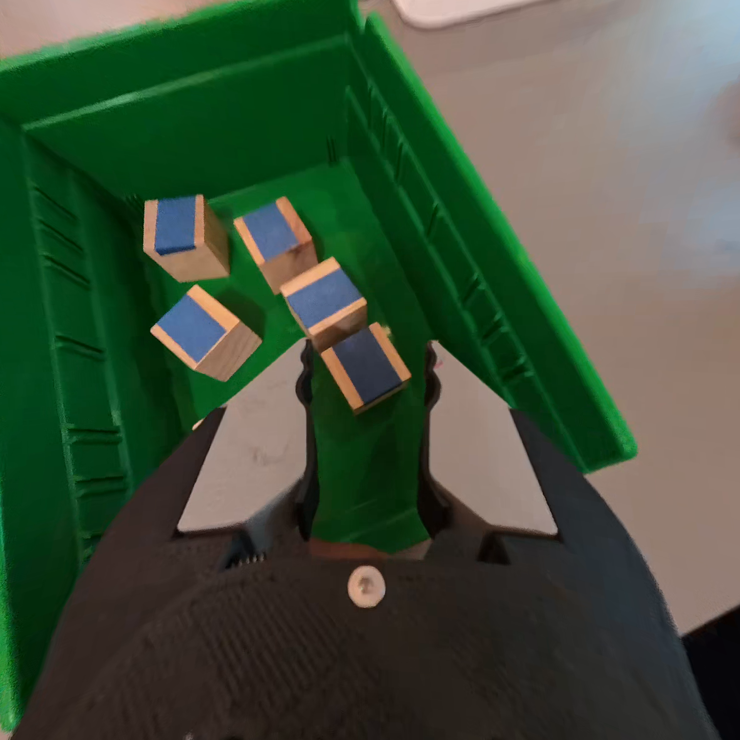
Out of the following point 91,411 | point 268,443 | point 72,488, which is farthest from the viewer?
point 91,411

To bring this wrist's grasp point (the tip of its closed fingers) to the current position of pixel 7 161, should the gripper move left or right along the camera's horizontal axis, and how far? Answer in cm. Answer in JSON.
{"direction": "left", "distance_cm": 18.5}

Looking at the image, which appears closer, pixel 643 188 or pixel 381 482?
pixel 381 482

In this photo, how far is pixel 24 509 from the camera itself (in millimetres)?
110

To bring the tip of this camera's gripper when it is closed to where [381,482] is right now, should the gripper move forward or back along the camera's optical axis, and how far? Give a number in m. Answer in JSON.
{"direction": "forward", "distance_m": 0.046}

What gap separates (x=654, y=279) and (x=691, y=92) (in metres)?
0.204

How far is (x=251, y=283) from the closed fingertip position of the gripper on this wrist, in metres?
0.131

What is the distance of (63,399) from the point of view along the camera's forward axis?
0.139 metres

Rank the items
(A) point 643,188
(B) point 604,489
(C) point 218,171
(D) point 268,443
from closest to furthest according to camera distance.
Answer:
(D) point 268,443
(B) point 604,489
(C) point 218,171
(A) point 643,188

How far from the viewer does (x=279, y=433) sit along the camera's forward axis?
0.083 m

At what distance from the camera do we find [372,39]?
168mm

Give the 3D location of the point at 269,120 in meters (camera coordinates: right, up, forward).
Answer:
(-0.070, 0.175, 0.217)

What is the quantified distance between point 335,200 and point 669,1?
0.409m

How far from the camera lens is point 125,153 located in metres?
0.203

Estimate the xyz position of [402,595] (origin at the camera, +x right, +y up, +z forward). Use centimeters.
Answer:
(0.5, -3.5, 4.9)

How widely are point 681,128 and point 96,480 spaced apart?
0.491 m

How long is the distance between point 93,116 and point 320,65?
140 millimetres

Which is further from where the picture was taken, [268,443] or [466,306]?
[466,306]

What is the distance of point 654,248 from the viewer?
24.2cm

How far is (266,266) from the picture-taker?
198 mm

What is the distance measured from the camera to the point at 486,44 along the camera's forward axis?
301 millimetres

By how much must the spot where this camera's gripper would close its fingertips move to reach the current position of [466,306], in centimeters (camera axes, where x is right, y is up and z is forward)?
(5.3, 2.0, 1.6)

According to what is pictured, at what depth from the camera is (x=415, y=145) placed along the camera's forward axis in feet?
0.543

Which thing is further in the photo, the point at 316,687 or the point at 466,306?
the point at 466,306

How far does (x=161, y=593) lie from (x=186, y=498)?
0.72 inches

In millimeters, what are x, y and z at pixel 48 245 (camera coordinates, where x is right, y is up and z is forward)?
(-168, 65, 162)

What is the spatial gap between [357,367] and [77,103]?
220 millimetres
